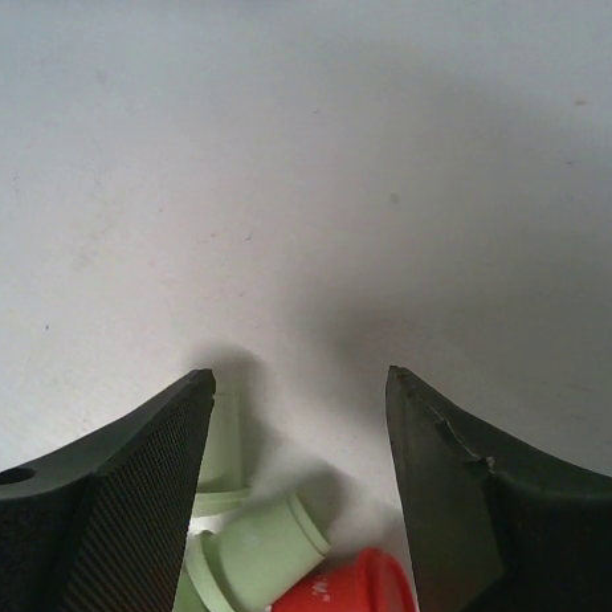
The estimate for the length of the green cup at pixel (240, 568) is 43 mm.
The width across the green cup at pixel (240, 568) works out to 28 mm.
